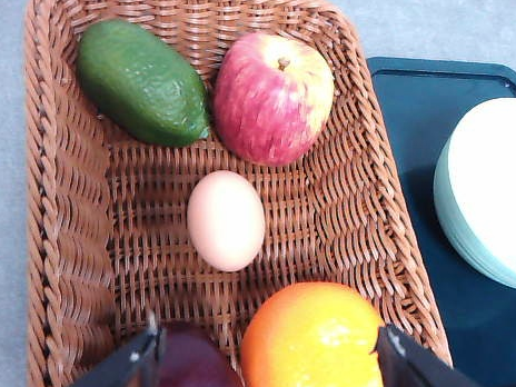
> In top-left-origin pixel coordinates, would checking whether the y of the orange fruit near (309, 356) is below the y of the avocado numerically return true?
no
> Imagine looking back at the camera from the far side of the scene. Would the apple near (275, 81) be on your right or left compared to the avocado?
left
> If your eyes travel up the frame, which of the egg near (225, 209) or the avocado is the final one they meet?
the avocado
> Which edge of the photo, right or left, is the avocado nearer to?
left
> If the image were wrongly displayed as its mirror image, which way would one look from the egg near (225, 209) to find the orange fruit near (309, 356), left or right?
left
> In pixel coordinates with the origin at the top-left and y increasing downward, which has the smaller y value: the apple or the orange fruit near (309, 356)?
the apple
